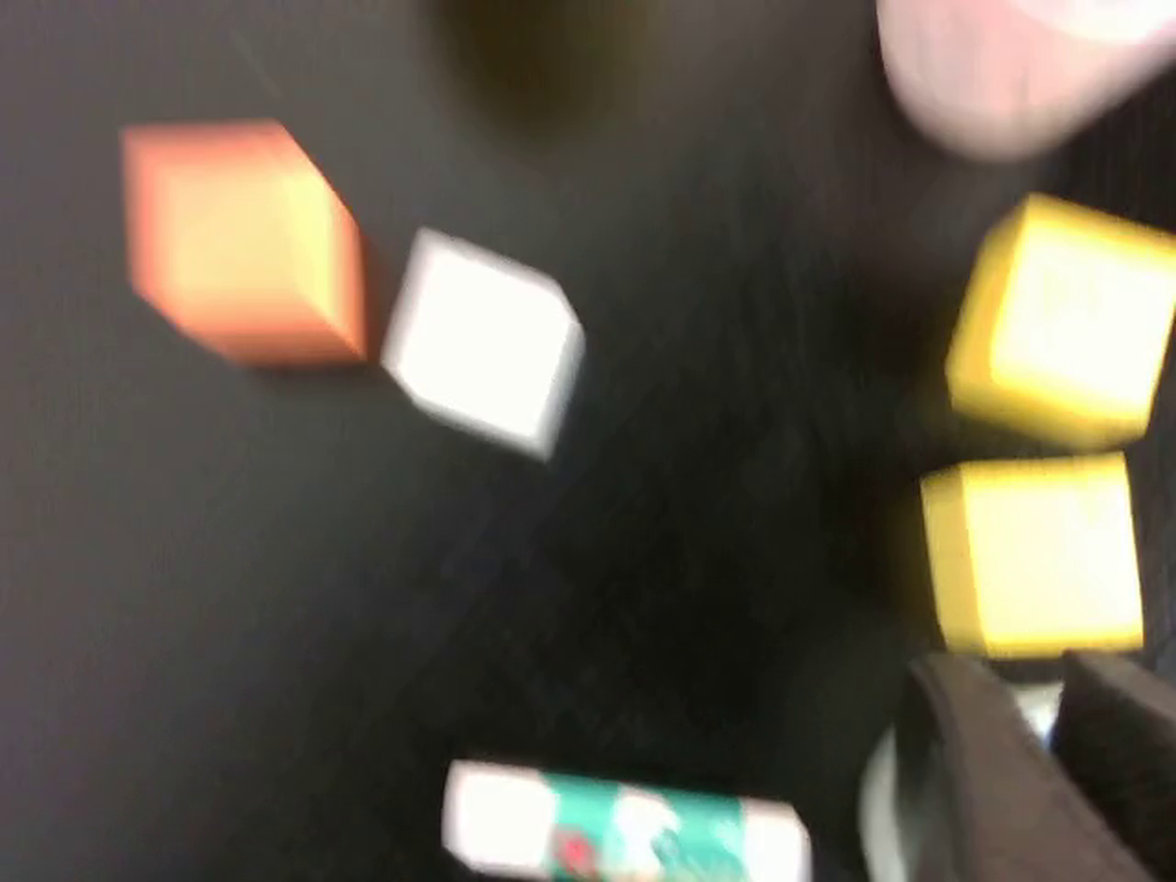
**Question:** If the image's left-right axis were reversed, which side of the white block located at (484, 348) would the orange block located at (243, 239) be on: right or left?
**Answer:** right

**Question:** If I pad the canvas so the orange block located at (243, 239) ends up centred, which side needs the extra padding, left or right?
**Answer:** left

